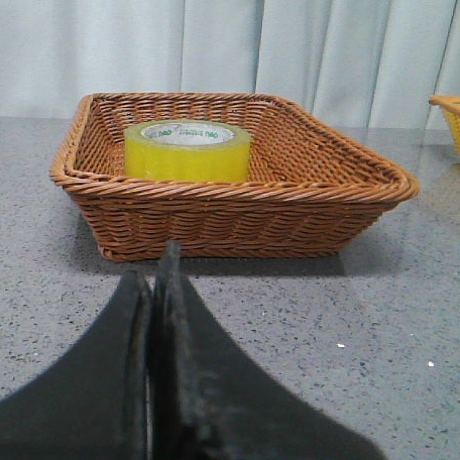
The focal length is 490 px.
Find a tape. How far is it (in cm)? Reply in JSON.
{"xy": [187, 150], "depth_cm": 38.6}
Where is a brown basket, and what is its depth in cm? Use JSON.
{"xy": [238, 212], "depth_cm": 30.8}
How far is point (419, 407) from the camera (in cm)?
22.7
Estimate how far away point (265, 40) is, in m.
0.737
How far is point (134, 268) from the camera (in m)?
0.333
